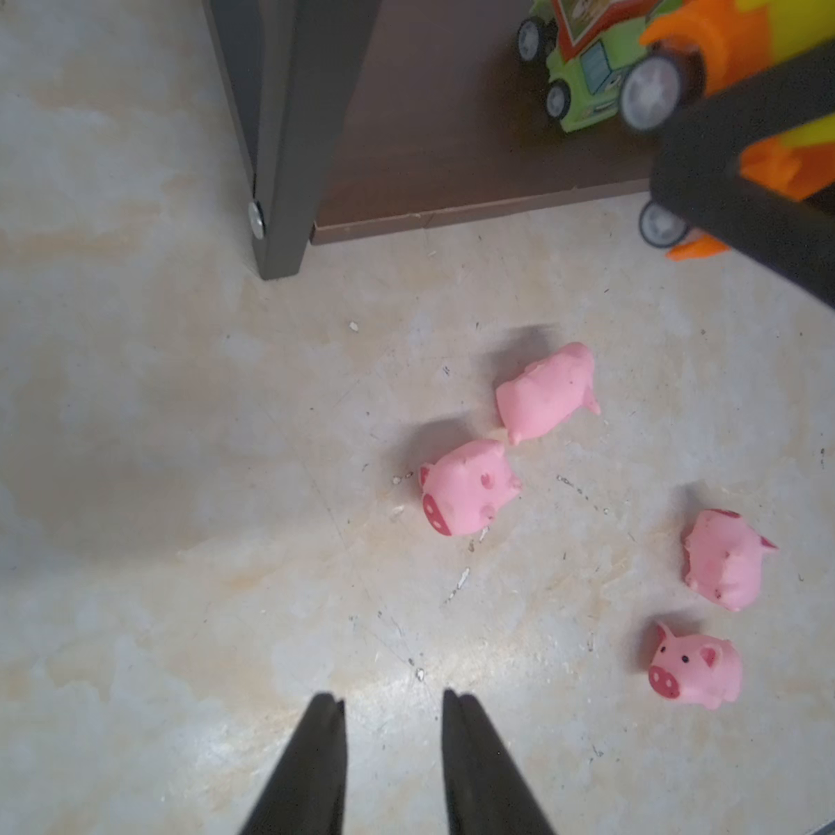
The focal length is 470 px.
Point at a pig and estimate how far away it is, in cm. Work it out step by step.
Location: (547, 392)
Edge pixels: (498, 411), (593, 375)
Span in the image = √((593 − 498)² + (411 − 375)²) = 102 px
Actual span ≈ 4.1 cm
Distance from the camera = focal length × actual span ÷ span in the image = 470 × 4.1 ÷ 102 = 18.9 cm
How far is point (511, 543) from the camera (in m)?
0.21
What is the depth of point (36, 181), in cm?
16.2
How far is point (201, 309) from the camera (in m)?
0.18
